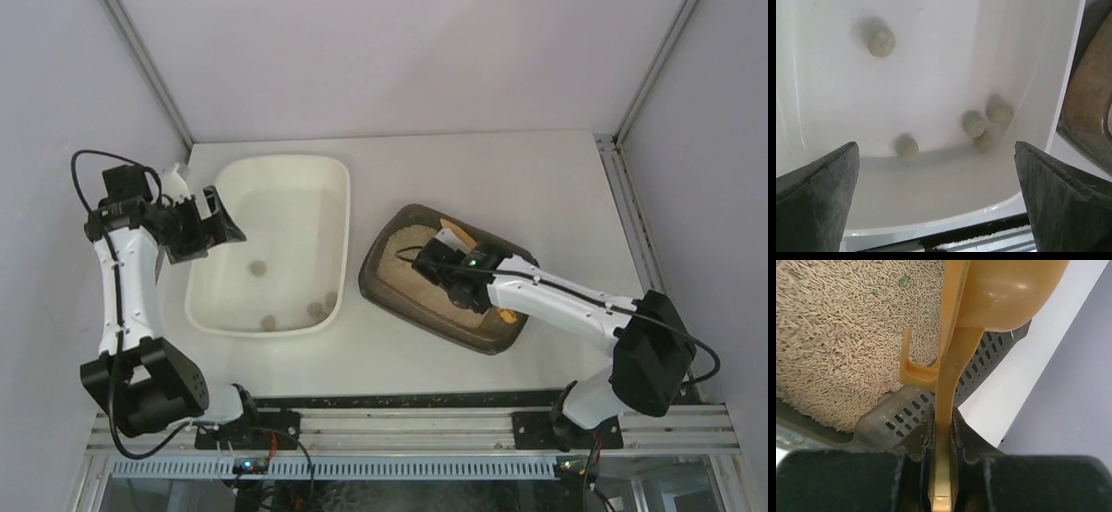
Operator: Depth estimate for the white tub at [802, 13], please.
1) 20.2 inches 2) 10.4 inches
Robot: 2
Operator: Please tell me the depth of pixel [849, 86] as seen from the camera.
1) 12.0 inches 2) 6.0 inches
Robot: 1
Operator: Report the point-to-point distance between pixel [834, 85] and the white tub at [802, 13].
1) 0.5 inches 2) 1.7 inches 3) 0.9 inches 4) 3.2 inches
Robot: 4
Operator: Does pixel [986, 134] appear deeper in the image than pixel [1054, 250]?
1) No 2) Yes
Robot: 2
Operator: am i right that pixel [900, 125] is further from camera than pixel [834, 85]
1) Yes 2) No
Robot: 1
